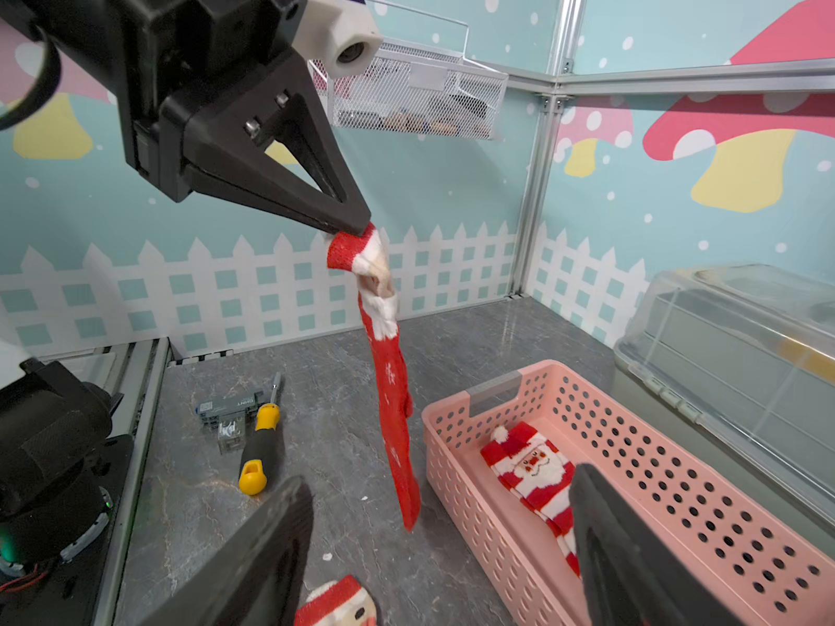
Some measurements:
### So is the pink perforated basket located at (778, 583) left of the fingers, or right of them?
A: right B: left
A

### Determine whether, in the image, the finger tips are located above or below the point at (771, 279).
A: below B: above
A

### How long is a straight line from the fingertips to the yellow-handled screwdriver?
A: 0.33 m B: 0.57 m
A

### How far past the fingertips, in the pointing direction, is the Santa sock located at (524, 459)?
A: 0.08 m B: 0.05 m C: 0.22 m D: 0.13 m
C

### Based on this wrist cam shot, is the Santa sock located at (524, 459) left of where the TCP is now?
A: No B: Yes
A

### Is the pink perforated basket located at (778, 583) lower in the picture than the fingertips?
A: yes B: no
A

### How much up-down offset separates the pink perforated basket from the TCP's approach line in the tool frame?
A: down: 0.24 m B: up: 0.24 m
A

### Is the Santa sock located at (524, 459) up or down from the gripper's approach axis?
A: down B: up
A

